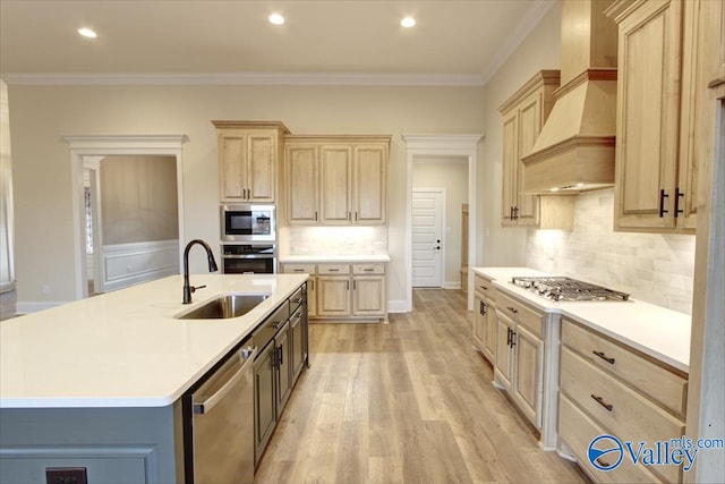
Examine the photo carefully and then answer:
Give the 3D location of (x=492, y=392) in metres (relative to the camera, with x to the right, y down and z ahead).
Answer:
(1.07, 1.24, 2.98)

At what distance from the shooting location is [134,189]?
7.89 m

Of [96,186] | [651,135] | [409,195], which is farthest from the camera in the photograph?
[96,186]

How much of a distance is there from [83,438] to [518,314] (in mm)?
2447

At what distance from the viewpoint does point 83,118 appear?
17.6ft

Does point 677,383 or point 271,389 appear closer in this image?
point 677,383

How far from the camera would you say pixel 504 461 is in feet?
7.00

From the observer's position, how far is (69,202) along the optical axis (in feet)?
17.9

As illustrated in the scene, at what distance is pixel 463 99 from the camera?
17.6ft

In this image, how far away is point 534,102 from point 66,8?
4.61 metres

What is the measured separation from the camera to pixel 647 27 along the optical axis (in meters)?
1.76

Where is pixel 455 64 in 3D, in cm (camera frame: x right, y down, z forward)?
(126, -240, 491)

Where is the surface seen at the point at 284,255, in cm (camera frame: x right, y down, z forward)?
(-110, 19, 516)

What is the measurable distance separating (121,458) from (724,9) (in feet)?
7.24

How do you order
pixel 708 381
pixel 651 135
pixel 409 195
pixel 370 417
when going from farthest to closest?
pixel 409 195, pixel 370 417, pixel 651 135, pixel 708 381

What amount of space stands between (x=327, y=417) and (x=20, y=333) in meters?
1.83

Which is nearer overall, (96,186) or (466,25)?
(466,25)

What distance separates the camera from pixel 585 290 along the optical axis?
2438 mm

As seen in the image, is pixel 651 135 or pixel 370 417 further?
pixel 370 417

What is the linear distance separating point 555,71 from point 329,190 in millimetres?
3068

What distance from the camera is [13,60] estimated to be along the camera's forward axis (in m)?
4.83

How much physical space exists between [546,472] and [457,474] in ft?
1.67

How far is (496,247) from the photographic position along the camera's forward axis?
484 centimetres
